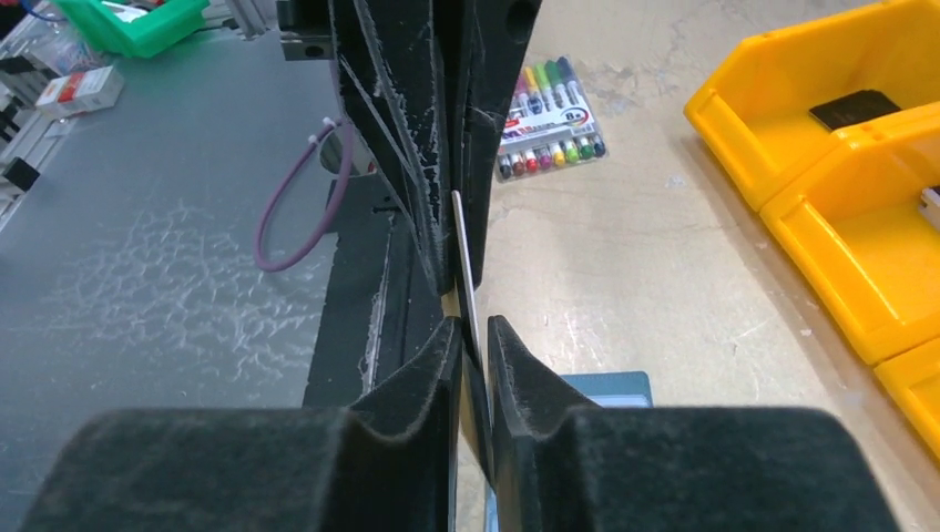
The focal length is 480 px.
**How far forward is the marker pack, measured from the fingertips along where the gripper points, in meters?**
0.28

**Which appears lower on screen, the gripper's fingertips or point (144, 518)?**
point (144, 518)

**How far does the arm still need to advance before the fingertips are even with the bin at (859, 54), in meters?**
0.29

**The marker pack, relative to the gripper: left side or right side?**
right

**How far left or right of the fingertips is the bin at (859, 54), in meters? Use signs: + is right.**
0.30

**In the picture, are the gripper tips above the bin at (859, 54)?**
no

